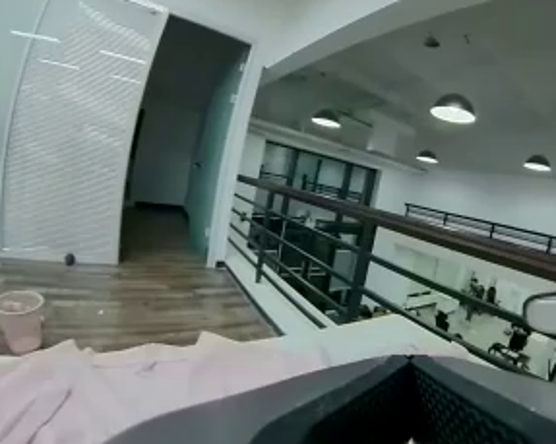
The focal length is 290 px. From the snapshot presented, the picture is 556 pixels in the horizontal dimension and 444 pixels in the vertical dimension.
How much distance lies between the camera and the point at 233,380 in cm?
42.4

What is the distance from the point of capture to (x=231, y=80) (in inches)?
124.11

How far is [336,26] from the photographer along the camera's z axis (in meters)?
1.772

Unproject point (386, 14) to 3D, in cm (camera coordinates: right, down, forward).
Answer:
(51.7, -119.9, 137.1)

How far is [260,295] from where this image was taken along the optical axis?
243.7 cm

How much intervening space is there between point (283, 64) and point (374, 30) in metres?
1.266

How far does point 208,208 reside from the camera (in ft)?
10.807

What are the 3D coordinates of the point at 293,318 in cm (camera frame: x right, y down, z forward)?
(8.3, 67.7, 205.1)

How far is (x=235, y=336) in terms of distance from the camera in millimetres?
1966

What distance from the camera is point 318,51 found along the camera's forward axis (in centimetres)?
216.8

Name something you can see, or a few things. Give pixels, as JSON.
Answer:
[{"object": "cup", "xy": [18, 313]}, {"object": "robe", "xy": [18, 408]}]

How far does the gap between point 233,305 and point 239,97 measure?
1.927 metres

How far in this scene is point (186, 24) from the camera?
2664mm
